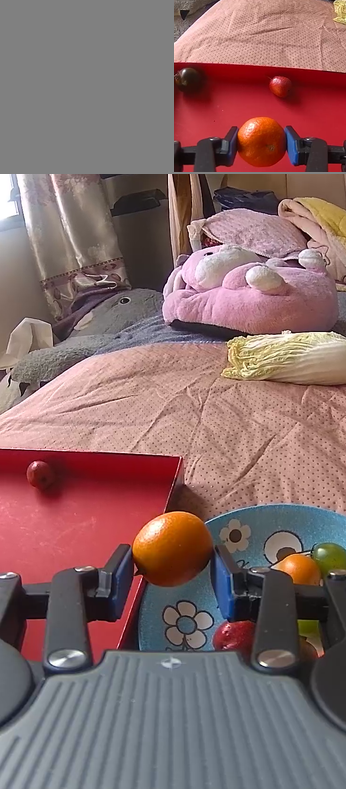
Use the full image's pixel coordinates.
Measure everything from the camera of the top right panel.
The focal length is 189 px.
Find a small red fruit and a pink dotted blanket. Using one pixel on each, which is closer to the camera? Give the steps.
Small red fruit: at (280, 86), depth ≈ 26.0 cm
Pink dotted blanket: at (283, 35), depth ≈ 39.1 cm
Compare the depths: 26.0 < 39.1
Answer: small red fruit
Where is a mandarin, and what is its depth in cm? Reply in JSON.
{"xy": [261, 141], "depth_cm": 12.6}
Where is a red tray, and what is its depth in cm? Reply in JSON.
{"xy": [308, 111], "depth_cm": 26.1}
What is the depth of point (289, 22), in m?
0.43
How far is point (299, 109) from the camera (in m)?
0.26
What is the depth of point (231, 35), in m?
0.37
